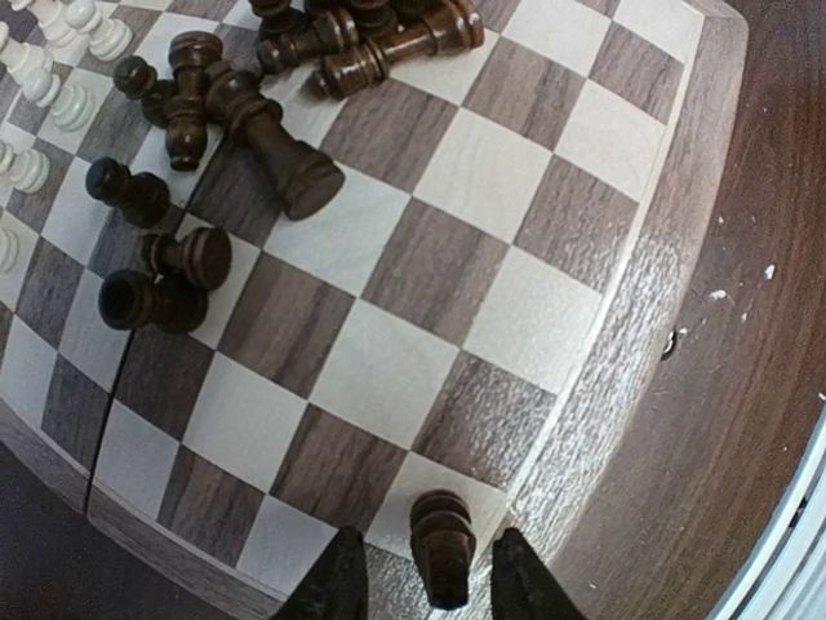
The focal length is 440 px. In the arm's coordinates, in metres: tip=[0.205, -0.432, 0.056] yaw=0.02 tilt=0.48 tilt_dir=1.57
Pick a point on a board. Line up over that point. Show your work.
Board: at (516, 168)
Spot straight below the gripper: (429, 548)
Error right in the picture ≈ 0.023 m
Error up in the picture ≈ 0.097 m
Picture right, in the arm's axes = (cos(yaw), sin(yaw)) = (cos(0.02), sin(0.02)) = (1.000, 0.020)
Picture up, in the arm's axes = (-sin(yaw), cos(yaw)) = (-0.020, 1.000)
Move = error right × picture right + error up × picture up = 0.023 × (1.000, 0.020) + 0.097 × (-0.020, 1.000) = (0.021, 0.097) m
Target = tip + move = (0.205, -0.432) + (0.021, 0.097) = (0.226, -0.335) m
Length of the move = √(0.021² + 0.097²) = 0.099 m
Lined up before the move (within 0.02 m)? 0.099 ≥ 0.02, so no
